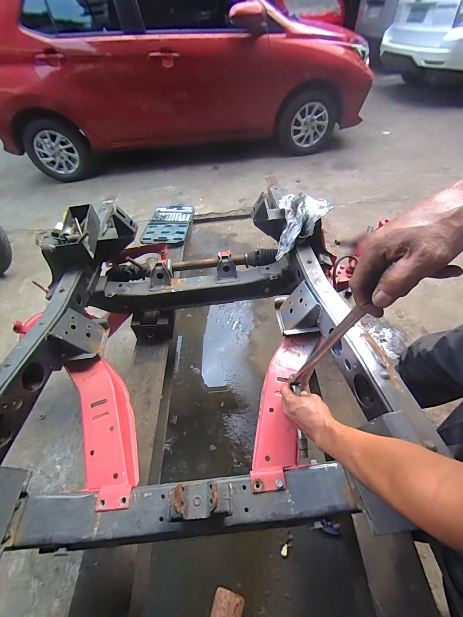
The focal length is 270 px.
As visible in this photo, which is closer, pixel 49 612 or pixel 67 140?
pixel 49 612

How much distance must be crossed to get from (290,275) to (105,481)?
748mm

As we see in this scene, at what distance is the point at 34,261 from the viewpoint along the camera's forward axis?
1.643 metres

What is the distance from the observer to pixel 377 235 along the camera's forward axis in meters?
0.270

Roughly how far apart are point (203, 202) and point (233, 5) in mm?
1333

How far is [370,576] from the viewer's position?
1.834ft

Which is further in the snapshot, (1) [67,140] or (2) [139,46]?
(1) [67,140]

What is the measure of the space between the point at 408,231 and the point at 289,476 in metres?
0.500

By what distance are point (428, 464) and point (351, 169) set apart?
264.7 centimetres

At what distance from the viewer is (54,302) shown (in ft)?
2.364

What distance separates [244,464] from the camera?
1028 millimetres

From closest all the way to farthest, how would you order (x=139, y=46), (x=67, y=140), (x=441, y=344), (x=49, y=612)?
(x=441, y=344) → (x=49, y=612) → (x=139, y=46) → (x=67, y=140)

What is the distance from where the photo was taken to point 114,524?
0.503 metres

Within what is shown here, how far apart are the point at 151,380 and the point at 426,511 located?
79.3cm

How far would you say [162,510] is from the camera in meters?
0.513

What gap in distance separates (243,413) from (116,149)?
236.5 cm

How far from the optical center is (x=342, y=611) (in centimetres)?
77.0

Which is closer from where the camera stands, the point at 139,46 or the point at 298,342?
the point at 298,342

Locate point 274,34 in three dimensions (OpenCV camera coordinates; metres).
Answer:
(0.329, -2.076, 2.010)

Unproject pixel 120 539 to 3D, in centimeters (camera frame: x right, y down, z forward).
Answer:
(-20.9, 43.7, 50.1)

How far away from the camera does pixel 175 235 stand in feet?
4.487

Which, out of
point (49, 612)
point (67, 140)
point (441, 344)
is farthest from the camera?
point (67, 140)

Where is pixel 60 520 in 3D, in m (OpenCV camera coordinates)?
(-0.319, 0.395, 0.494)
